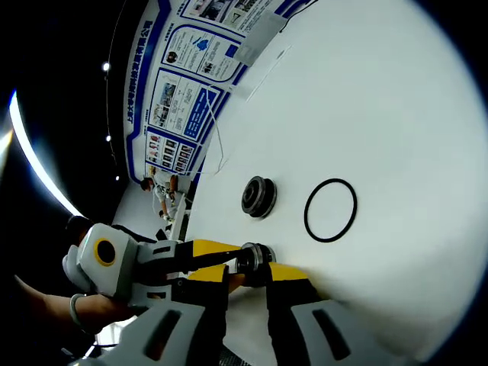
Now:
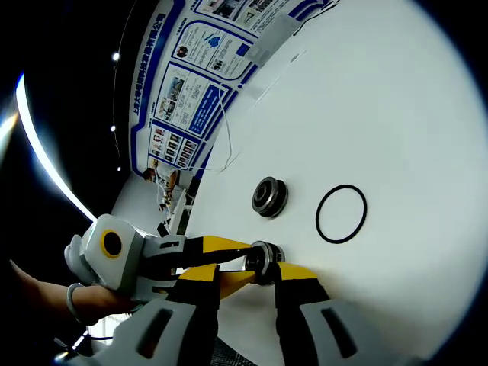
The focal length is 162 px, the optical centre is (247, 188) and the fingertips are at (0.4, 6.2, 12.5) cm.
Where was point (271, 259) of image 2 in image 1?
[261, 260]
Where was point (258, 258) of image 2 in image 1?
[248, 260]
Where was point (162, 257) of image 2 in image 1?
[156, 262]
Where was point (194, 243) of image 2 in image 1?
[185, 247]
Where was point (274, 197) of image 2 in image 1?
[261, 197]
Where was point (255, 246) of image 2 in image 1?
[244, 248]
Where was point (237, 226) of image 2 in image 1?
[230, 228]
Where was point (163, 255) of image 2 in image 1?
[156, 261]
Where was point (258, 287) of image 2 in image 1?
[250, 290]
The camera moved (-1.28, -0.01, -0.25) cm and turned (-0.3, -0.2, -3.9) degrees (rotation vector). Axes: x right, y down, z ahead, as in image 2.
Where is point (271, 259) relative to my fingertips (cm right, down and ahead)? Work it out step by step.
Same point in image 1: (261, 260)
Lens distortion: too large to triangulate
Estimated depth ~ 12.5 cm
Right of the camera ~ 2.0 cm
Down from the camera ~ 5.9 cm
From the fingertips = (right, down, depth) - fingertips = (2.0, 5.9, 12.5) - (0.4, 6.2, 12.5) = (1.6, -0.3, 0.0) cm
If I closed now, would that point be between the fingertips? yes
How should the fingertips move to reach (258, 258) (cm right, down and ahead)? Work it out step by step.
Same point in image 1: (248, 260)
Lens distortion: too large to triangulate
Estimated depth ~ 13.3 cm
Right of the camera ~ 1.0 cm
Down from the camera ~ 6.1 cm
From the fingertips = (right, down, depth) - fingertips = (1.0, 6.1, 13.3) - (0.4, 6.2, 12.5) = (0.6, -0.1, 0.8) cm
If I closed now, would that point be between the fingertips? maybe
